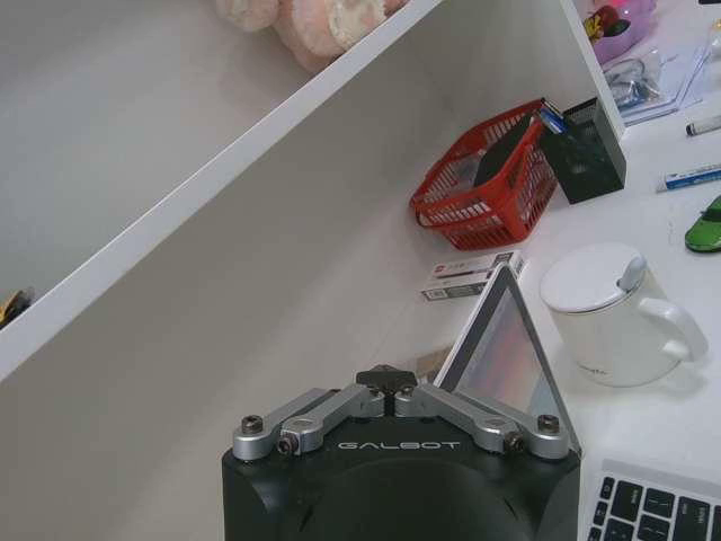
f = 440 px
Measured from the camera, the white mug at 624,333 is 0.333 metres away.
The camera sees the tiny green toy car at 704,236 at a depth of 0.425 metres.
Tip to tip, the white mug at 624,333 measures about 0.120 metres.
